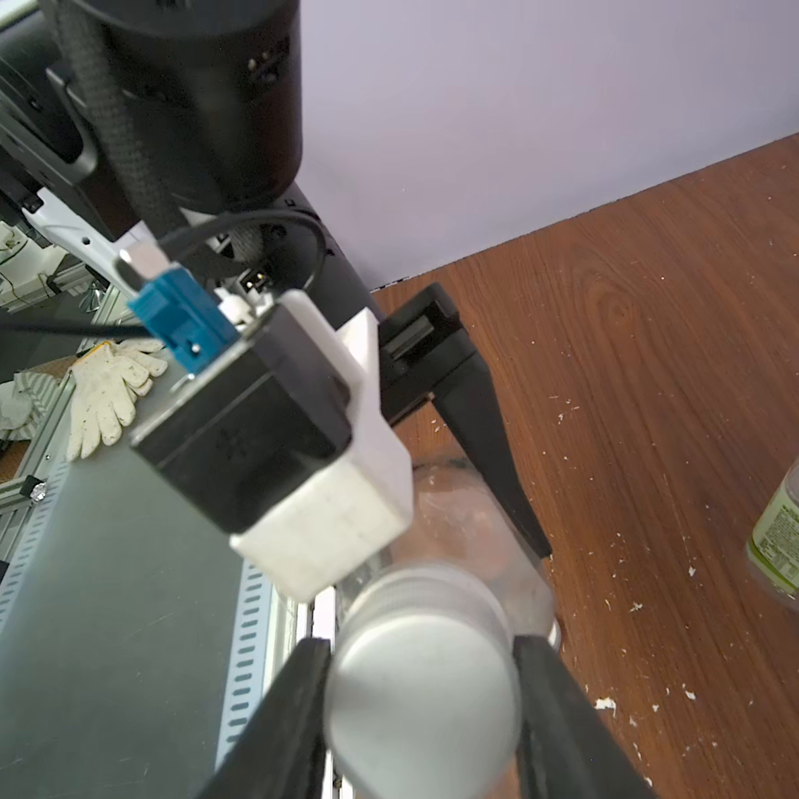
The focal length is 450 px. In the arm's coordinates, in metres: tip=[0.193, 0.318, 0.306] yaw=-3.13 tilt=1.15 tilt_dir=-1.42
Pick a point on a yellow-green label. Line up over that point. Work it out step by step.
Yellow-green label: pixel (789, 546)
Spot straight below the gripper: (405, 662)
Offset right in the image ≈ 0.175 m
Offset up in the image ≈ 0.087 m
Image right, in the arm's axes = (cos(yaw), sin(yaw)) = (cos(-3.13), sin(-3.13)) = (-1.000, -0.012)
Image up, in the arm's axes = (-sin(yaw), cos(yaw)) = (0.012, -1.000)
Move = offset right × image right + offset up × image up = 0.175 × (-1.000, -0.012) + 0.087 × (0.012, -1.000) = (-0.174, -0.089) m
Goal = tip + move = (0.193, 0.318) + (-0.174, -0.089) = (0.019, 0.229) m
Distance to move = √((-0.174)² + (-0.089)²) = 0.195 m
Lined up to begin with (within 0.02 m)? 0.195 ≥ 0.02, so no
